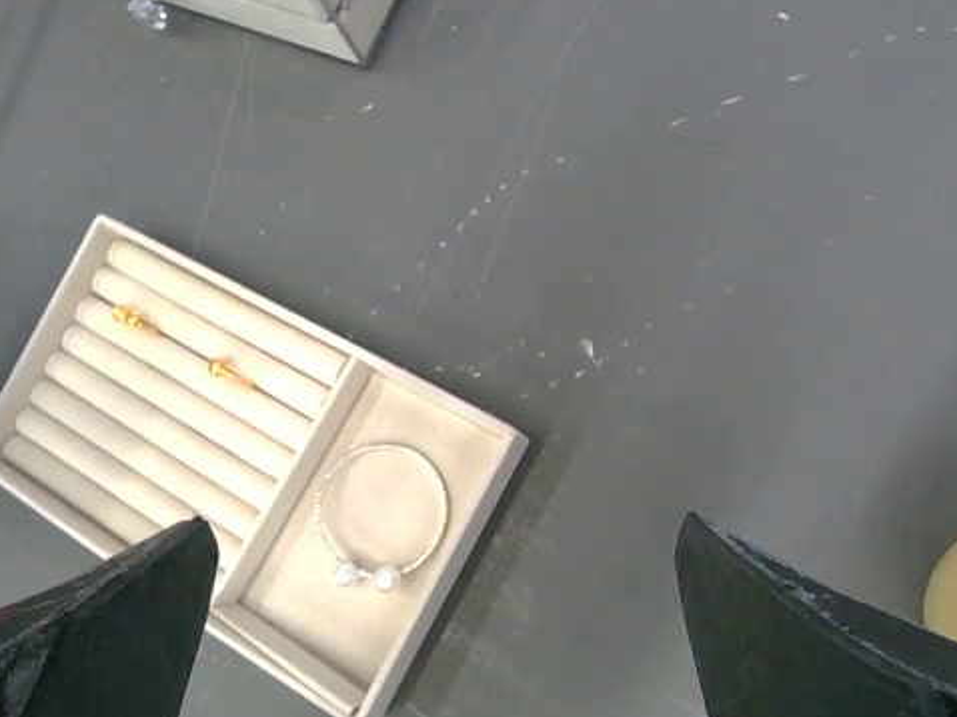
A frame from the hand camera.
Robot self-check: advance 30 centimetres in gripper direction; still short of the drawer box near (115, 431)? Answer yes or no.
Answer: no
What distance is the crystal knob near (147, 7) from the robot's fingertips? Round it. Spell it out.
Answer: thirty-six centimetres
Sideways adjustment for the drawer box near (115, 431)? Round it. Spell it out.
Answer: left sixteen centimetres
